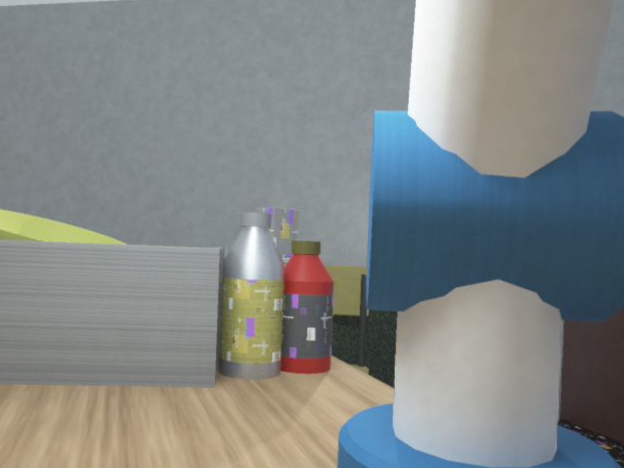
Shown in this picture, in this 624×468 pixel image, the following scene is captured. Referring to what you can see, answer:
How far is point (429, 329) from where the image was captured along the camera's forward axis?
0.776 ft

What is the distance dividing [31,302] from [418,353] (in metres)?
0.342

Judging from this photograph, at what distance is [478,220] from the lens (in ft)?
0.710

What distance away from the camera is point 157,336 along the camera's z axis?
0.448 metres

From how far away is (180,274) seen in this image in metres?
0.452

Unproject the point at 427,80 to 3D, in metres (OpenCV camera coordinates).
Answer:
(0.046, -0.062, 0.224)

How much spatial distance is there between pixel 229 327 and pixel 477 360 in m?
0.308

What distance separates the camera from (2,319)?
431mm

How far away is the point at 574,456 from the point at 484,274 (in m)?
0.094

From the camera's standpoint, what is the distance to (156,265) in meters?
0.450

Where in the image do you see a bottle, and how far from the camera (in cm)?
[252,302], 49.0 cm

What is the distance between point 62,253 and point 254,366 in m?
0.194

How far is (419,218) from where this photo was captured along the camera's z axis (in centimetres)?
21.8

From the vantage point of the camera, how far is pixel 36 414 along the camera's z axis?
0.359 metres

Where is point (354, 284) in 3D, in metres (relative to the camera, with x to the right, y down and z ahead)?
(0.165, 0.200, 2.124)
